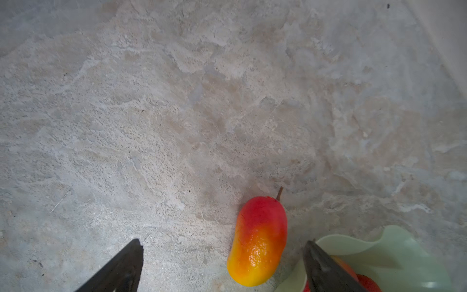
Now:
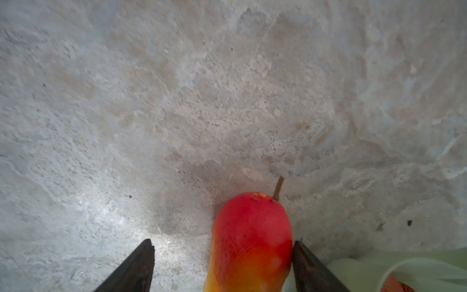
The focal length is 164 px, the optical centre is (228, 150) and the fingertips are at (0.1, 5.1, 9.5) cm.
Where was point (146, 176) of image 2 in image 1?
[200, 180]
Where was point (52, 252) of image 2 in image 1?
[138, 219]
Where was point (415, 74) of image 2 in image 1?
[367, 137]
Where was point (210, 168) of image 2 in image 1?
[237, 180]
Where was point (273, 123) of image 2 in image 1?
[277, 157]
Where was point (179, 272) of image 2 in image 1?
[210, 250]
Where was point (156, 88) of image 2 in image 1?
[214, 131]
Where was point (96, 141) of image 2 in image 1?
[178, 156]
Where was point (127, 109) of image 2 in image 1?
[197, 140]
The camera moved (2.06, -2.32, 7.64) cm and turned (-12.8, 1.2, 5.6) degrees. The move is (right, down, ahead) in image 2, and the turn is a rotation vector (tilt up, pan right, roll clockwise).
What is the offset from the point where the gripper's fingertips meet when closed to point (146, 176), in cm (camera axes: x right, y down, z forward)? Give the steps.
Same point in image 1: (200, 180)
Lens distortion: small
With the camera's turn undone = (200, 180) rotated by (12.8, -1.2, -5.6) degrees = (198, 146)
Shift in x = 198 − 146 = 52 px
Pixels from centre = 198 − 228 = -30 px
Depth = (focal length × move right − pixels from centre × move ahead) / shift = (164 × 2.06 − (-30) × 7.64) / 52 = (337.84 − (-229.2)) / 52 = 567.04 / 52 = 10.9 cm
Right of the camera = (x − centre x) × depth / focal length = (146 − 228) × 10.9 / 164 = -5.5 cm
Down from the camera = (y − centre y) × depth / focal length = (176 − 150) × 10.9 / 164 = 1.7 cm
Offset = (right, down, depth) − fingertips = (-5.5, 1.7, 10.9) − (0.1, 5.1, 9.5) = (-5.6, -3.4, 1.4) cm
Is that point where the fingertips would close? no
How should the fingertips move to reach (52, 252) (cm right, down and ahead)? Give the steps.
Same point in image 1: (138, 219)
Lens distortion: small
With the camera's turn undone = (138, 219) rotated by (12.8, -1.2, -5.6) degrees = (145, 187)
Shift in x = 145 − 52 = 93 px
Pixels from centre = 145 − 228 = -83 px
Depth = (focal length × move right − pixels from centre × move ahead) / shift = (164 × 2.06 − (-83) × 7.64) / 93 = (337.84 − (-634.12)) / 93 = 971.96 / 93 = 10.5 cm
Right of the camera ≈ -11.3 cm
Down from the camera ≈ 6.1 cm
Offset = (right, down, depth) − fingertips = (-11.3, 6.1, 10.5) − (0.1, 5.1, 9.5) = (-11.4, 1.0, 1.0) cm
Is that point where the fingertips would close? no
